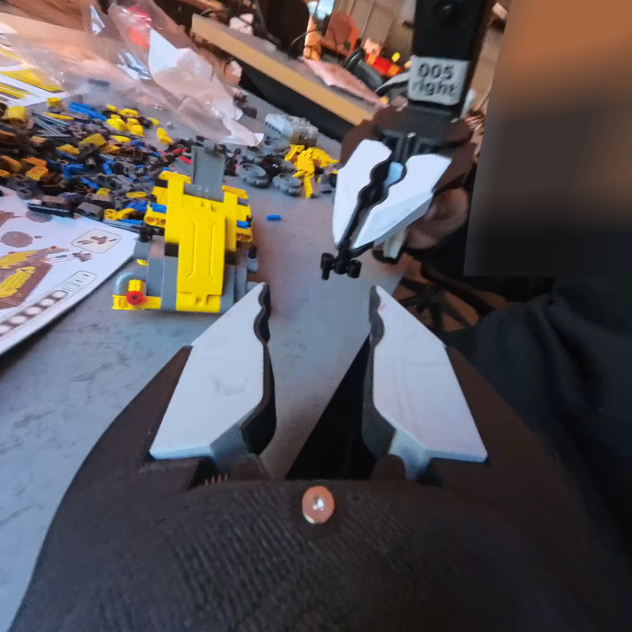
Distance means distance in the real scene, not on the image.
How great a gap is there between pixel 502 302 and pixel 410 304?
0.916 metres

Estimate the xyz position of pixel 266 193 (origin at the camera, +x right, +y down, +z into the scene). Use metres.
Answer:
(-0.062, -0.153, 0.341)

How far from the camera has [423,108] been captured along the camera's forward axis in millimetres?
216

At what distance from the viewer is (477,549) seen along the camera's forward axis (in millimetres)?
45

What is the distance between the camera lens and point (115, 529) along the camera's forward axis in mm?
51

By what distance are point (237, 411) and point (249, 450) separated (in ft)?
0.035

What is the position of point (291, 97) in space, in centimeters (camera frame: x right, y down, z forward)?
(-6.0, -53.3, 66.6)

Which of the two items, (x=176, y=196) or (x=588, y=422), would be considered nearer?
(x=588, y=422)

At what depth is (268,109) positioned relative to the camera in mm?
625

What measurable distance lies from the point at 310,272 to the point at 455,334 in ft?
0.545

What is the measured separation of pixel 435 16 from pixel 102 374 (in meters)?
0.279

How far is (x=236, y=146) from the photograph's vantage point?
400mm

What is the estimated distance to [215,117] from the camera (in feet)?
1.153

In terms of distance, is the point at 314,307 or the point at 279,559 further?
the point at 314,307

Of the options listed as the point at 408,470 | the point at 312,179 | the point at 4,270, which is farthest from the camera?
the point at 312,179

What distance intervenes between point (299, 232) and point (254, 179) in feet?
0.312

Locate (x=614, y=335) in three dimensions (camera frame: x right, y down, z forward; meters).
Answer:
(0.162, 0.010, 0.147)

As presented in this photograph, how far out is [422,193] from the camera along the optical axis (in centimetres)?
16.3

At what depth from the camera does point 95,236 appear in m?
0.198

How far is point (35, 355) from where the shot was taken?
138 millimetres

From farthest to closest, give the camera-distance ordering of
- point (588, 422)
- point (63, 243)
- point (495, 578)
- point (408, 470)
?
point (63, 243) → point (588, 422) → point (408, 470) → point (495, 578)

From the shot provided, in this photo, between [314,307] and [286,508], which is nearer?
[286,508]

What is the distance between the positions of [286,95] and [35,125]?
1.899ft
